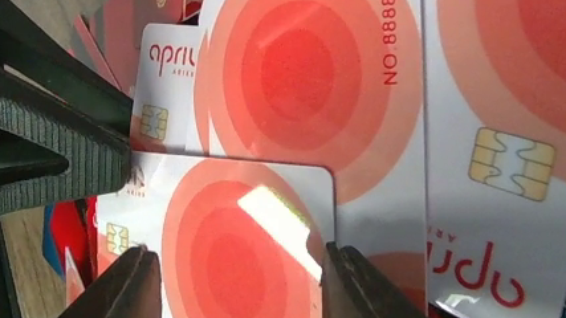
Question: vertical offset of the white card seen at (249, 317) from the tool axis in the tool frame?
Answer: 0.022m down.

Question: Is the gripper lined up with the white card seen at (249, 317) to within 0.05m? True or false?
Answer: True.

